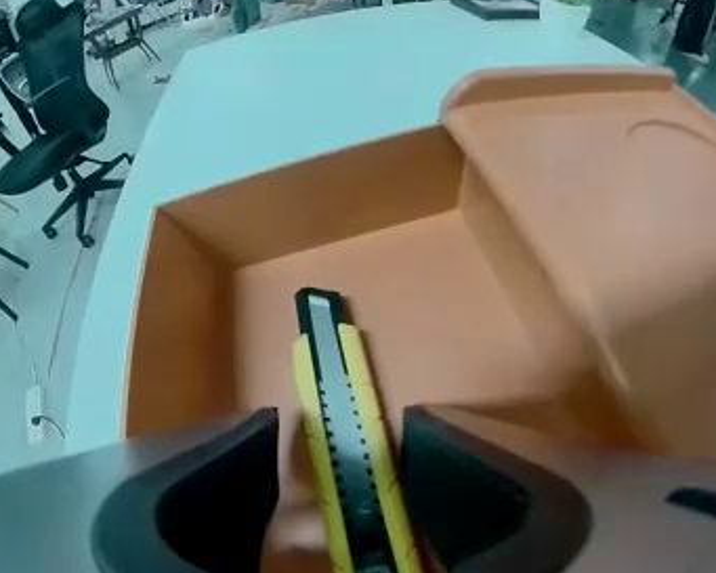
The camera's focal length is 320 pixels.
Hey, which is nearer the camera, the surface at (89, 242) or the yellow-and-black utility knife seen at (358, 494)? the yellow-and-black utility knife seen at (358, 494)
